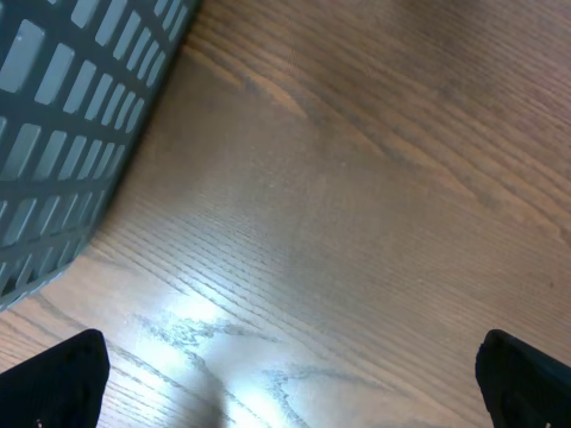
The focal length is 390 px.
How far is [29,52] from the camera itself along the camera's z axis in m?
0.143

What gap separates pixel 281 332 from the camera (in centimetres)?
34.0

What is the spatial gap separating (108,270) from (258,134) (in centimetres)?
17.7

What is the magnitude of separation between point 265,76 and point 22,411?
303 millimetres

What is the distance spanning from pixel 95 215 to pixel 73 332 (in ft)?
0.388

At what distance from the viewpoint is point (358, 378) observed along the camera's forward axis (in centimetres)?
34.2

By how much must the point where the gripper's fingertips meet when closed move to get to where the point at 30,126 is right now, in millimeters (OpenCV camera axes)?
(-108, -71, 67)

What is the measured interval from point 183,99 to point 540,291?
13.93 inches

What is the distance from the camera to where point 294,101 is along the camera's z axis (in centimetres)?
32.9

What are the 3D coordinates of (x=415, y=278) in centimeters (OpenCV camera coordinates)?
(11.4, 5.7, 33.6)

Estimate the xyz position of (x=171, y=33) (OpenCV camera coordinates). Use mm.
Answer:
(-80, -127, 273)

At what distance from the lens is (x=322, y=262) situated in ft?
1.103

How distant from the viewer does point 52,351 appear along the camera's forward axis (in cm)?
8.0

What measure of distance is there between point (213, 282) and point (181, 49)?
0.661 ft

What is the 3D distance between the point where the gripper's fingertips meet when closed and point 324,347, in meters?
0.262

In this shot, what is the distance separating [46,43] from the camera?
0.490 ft

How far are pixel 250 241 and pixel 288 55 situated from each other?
16.3 cm

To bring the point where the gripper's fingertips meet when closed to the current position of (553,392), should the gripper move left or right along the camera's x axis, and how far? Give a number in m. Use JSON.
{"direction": "right", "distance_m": 0.047}

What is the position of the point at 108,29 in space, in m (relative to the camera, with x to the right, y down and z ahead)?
(-0.085, -0.090, 0.187)

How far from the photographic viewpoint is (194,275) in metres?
0.338

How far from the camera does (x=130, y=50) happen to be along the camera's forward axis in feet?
0.722

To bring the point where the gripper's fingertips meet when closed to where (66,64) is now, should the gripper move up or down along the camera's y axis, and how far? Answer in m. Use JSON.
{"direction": "up", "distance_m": 0.098}
